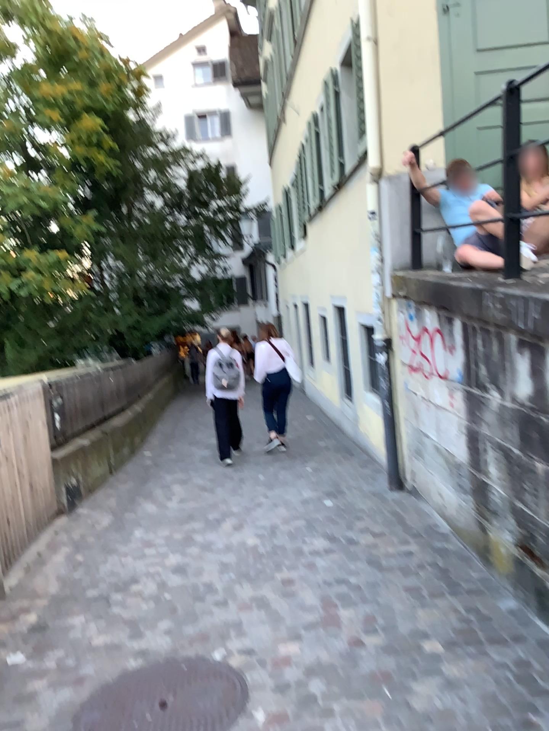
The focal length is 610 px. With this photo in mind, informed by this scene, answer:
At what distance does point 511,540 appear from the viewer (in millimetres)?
3061

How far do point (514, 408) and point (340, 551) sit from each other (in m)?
1.70

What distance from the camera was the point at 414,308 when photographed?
4.51 metres

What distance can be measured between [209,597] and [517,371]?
2152mm

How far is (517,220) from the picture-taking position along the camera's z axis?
9.96ft

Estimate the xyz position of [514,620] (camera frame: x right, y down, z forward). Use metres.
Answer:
(1.15, 1.25, 2.90)

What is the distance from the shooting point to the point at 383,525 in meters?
4.46

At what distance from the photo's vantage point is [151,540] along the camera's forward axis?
15.5 ft

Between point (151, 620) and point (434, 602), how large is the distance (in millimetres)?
1533

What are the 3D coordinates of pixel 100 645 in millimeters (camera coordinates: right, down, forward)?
(-893, 1486, 3135)

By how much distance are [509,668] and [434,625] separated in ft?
1.45

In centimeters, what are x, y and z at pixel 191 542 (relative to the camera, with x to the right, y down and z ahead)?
(-61, 139, 456)

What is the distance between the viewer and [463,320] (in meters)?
3.47

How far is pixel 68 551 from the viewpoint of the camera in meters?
4.64

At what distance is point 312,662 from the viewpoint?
2.75 metres

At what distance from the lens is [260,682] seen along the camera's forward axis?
2645mm

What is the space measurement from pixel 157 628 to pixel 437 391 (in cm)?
229
